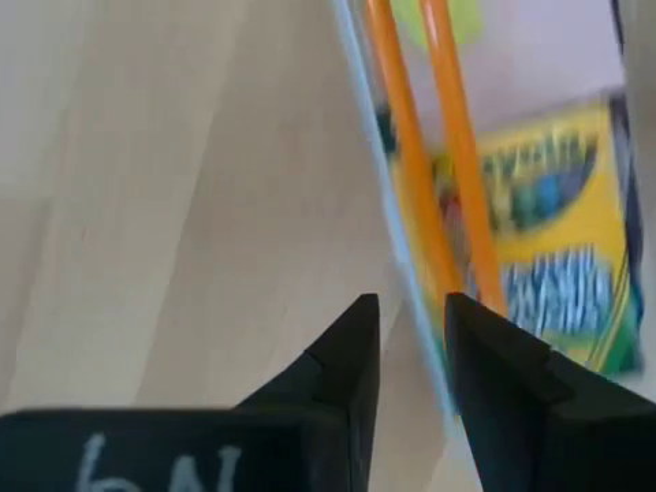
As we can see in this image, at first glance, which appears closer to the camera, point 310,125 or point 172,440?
point 172,440

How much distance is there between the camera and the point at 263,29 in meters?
0.159

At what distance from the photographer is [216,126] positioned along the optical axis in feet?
0.544

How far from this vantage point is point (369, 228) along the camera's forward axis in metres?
0.181

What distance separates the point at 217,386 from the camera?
0.191 m

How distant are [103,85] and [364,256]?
11.4cm

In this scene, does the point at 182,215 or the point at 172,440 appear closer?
the point at 172,440

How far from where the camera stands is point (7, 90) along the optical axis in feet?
0.517

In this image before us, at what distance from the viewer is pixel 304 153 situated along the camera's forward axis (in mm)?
171

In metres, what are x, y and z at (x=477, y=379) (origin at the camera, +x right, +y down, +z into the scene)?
(0.027, 0.024, 0.078)

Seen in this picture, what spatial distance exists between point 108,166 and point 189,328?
0.069 m

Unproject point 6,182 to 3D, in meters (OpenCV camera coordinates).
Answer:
(-0.113, -0.022, 0.164)

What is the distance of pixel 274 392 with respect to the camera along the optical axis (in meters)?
0.063

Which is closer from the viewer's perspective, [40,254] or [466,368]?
[466,368]

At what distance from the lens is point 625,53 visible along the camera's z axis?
0.171m

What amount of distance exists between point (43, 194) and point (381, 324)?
13.9cm

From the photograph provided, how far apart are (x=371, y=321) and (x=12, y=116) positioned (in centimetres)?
14.8
